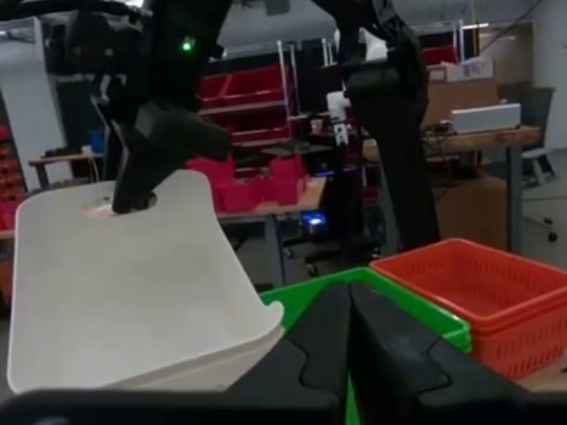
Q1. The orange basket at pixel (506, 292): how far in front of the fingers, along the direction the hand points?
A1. 0.283 meters.

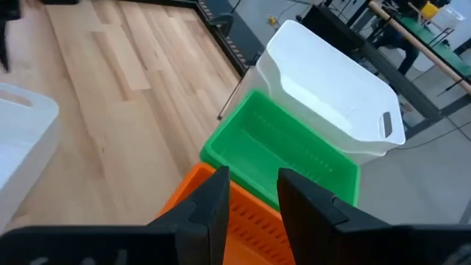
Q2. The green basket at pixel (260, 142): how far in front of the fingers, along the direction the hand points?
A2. 0.183 meters.

